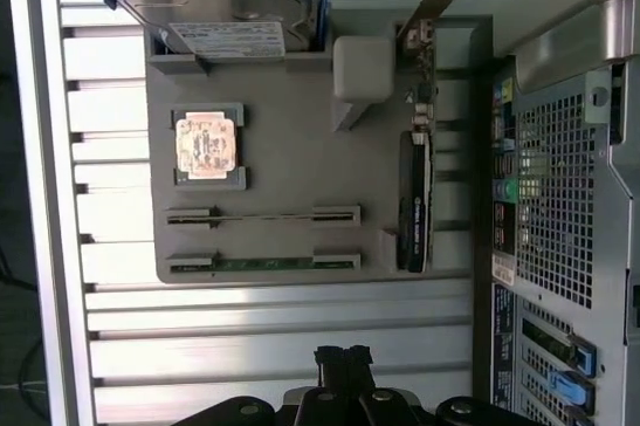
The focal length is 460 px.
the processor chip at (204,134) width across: 44 mm
